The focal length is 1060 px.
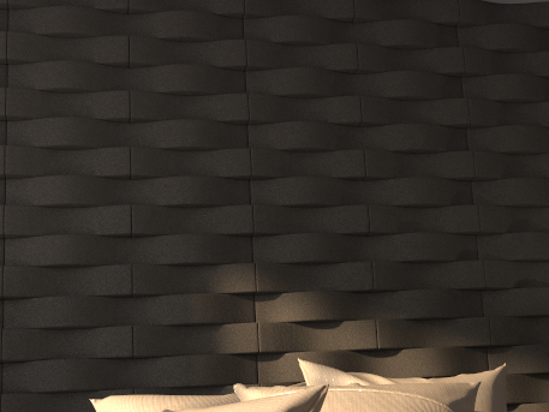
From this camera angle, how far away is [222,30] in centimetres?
373

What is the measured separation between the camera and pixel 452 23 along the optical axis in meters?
3.88

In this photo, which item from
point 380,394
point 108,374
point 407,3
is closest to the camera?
point 380,394

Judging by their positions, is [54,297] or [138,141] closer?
[54,297]

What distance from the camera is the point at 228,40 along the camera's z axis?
371 centimetres

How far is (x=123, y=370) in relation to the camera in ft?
11.1

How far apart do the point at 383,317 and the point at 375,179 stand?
19.2 inches

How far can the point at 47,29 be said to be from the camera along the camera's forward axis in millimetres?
3610

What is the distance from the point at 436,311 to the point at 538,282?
16.3 inches

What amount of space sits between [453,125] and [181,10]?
1045 mm

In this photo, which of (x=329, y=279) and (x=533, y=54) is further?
(x=533, y=54)

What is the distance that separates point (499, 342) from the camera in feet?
11.7

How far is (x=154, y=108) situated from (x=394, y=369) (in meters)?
1.19

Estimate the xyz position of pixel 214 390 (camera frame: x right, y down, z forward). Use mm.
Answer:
(-192, 594, 3402)

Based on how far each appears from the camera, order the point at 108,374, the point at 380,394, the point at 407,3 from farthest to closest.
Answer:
the point at 407,3 → the point at 108,374 → the point at 380,394

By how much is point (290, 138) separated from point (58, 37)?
0.85m

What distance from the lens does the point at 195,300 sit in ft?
11.3

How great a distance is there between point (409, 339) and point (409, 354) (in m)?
0.05

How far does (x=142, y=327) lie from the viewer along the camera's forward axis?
3391 millimetres

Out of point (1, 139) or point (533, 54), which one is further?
point (533, 54)

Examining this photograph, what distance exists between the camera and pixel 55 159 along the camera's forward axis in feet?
11.6

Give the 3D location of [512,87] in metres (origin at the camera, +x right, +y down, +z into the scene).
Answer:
(0.87, -0.44, 3.83)

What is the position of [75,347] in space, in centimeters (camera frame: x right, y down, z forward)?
(-63, 45, 338)
